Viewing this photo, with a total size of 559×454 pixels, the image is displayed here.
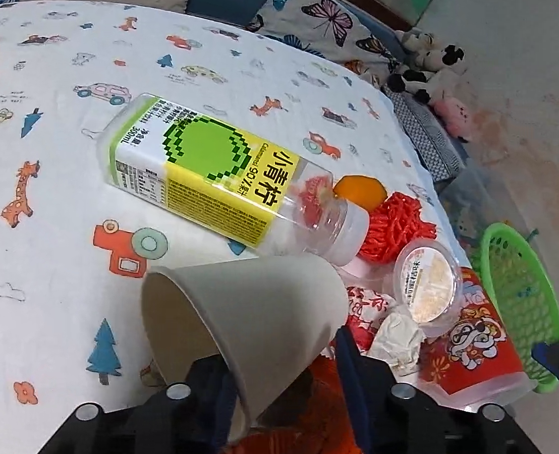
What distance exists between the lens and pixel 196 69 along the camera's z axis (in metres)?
0.296

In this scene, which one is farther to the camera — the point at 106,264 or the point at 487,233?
the point at 487,233

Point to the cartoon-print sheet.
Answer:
(9, 225)

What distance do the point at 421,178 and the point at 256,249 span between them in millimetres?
311

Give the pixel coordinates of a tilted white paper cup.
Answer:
(242, 316)

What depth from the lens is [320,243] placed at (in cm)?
17.1

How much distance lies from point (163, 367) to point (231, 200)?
8.7 centimetres

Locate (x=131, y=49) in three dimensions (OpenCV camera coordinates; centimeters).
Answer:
(-16.0, -19.6, 26.9)

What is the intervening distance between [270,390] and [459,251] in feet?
1.116

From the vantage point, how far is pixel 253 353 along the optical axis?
89mm

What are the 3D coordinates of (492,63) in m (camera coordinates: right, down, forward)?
(0.905, -0.740, 0.975)

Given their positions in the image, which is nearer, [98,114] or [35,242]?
[35,242]

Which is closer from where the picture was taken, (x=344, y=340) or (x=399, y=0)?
(x=344, y=340)

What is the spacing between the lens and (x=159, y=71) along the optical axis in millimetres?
266

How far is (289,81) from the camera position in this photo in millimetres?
373

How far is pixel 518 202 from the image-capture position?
893mm

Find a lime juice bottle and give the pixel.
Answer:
[208, 174]

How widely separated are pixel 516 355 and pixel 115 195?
0.288 m

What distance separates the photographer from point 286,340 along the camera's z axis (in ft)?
0.337

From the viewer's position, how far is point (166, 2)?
751 millimetres
